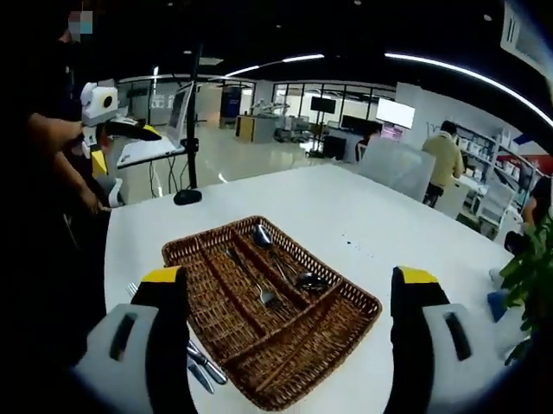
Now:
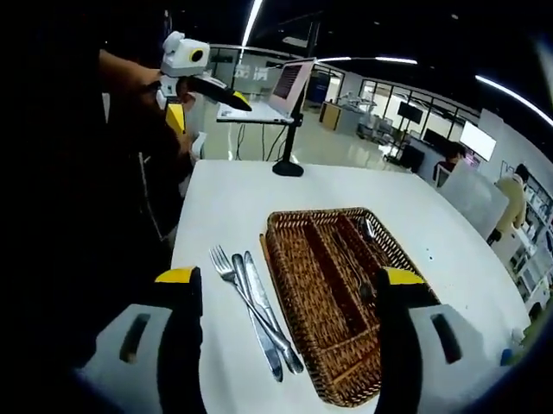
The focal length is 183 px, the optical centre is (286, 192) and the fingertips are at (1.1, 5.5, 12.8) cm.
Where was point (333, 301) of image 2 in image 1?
[236, 313]
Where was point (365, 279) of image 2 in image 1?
[267, 285]
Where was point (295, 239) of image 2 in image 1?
[193, 262]
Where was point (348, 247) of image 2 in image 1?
[246, 258]
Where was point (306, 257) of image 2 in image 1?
[205, 277]
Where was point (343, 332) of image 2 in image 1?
[253, 339]
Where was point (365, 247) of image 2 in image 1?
[257, 254]
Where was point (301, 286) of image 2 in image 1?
[203, 305]
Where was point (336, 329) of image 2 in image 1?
[245, 338]
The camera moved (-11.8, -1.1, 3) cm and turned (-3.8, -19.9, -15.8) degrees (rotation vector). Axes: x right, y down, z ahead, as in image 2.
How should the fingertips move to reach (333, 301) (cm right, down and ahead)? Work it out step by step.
In image 1: (236, 313)
Lens distortion: too large to triangulate
Depth: about 25.1 cm
Right of the camera: about 7.6 cm
Down from the camera: about 17.8 cm
From the fingertips = (right, down, depth) - fingertips = (7.6, 17.8, 25.1) - (1.1, 5.5, 12.8) = (6.5, 12.3, 12.3) cm
Between the fingers? no
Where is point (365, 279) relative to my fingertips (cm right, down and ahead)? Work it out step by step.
In image 1: (267, 285)
Lens distortion: too large to triangulate
Depth: about 29.1 cm
Right of the camera: about 14.7 cm
Down from the camera: about 16.5 cm
From the fingertips = (right, down, depth) - fingertips = (14.7, 16.5, 29.1) - (1.1, 5.5, 12.8) = (13.6, 11.0, 16.3) cm
Between the fingers? no
